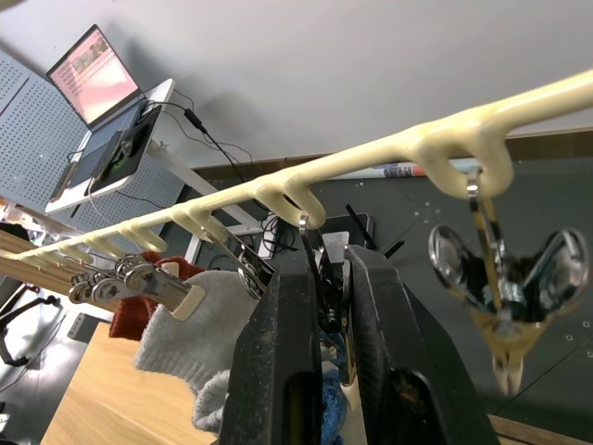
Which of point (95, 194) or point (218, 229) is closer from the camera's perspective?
point (218, 229)

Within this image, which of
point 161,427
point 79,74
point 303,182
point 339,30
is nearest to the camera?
point 303,182

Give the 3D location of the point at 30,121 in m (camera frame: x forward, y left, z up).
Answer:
(1.445, 1.083, 0.396)

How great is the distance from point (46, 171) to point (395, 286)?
5.904 ft

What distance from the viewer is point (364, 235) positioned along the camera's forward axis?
1.048 meters

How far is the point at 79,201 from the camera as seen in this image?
3.499 ft

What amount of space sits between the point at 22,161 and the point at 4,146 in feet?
0.263

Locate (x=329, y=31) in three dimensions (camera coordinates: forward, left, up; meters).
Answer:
(0.858, -0.076, 0.448)

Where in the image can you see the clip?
(319, 270)

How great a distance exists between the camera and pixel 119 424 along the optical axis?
18.92 inches

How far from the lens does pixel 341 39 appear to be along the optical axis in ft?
2.839

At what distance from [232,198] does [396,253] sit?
1.006 m

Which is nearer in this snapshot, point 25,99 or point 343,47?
point 343,47

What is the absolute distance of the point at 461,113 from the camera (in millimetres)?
68

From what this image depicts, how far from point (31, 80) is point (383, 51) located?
4.613 ft

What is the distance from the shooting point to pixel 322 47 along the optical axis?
0.902 metres

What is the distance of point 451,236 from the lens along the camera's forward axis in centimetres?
9.9

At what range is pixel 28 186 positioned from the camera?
1465 millimetres
